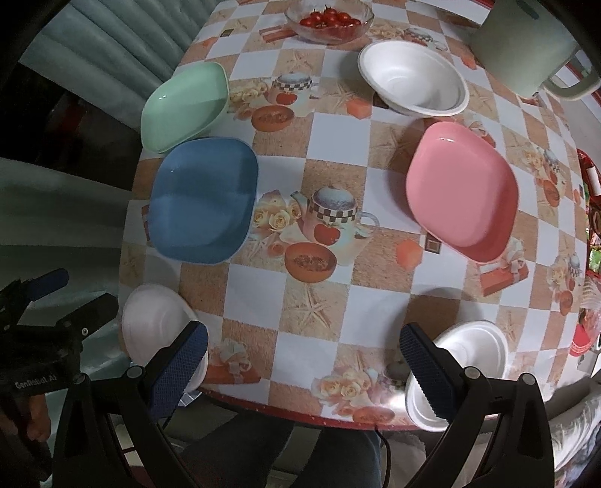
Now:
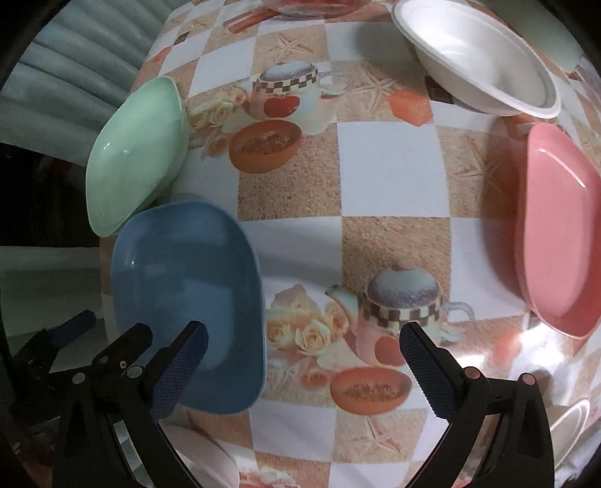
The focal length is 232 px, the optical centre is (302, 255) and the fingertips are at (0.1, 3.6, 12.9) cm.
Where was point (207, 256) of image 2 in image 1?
[226, 171]
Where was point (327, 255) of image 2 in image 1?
[294, 176]
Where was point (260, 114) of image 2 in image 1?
[273, 101]
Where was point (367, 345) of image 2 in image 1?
[309, 228]
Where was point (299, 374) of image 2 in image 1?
[267, 244]
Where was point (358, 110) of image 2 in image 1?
[327, 107]
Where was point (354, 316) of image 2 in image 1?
[304, 209]
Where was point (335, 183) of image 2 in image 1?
[306, 142]
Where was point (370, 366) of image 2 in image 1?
[310, 243]
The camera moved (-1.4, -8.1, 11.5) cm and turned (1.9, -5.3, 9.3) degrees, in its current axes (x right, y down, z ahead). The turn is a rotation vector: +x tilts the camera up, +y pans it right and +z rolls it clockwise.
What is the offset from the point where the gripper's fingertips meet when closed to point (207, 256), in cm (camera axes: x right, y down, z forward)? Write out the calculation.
In image 1: (226, 171)
Lens distortion: too large to triangulate
Estimated depth ≈ 16.1 cm
Right of the camera ≈ -7.1 cm
Down from the camera ≈ 0.0 cm
From the fingertips = (right, down, depth) − fingertips = (-7.1, 0.0, 16.1) − (0.1, 3.6, 12.9) = (-7.2, -3.6, 3.2) cm
If I closed now, would that point be between the fingertips? no
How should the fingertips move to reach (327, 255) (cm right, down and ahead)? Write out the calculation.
In image 1: (294, 176)
Lens distortion: too large to triangulate
Estimated depth ≈ 14.1 cm
Right of the camera = (x − centre x) × depth ÷ focal length = (327 − 302) × 14.1 ÷ 232 = 1.5 cm
Down from the camera = (y − centre y) × depth ÷ focal length = (255 − 255) × 14.1 ÷ 232 = 0.0 cm
From the fingertips = (right, down, depth) − fingertips = (1.5, 0.0, 14.1) − (0.1, 3.6, 12.9) = (1.4, -3.6, 1.2) cm
If I closed now, would that point be between the fingertips? no
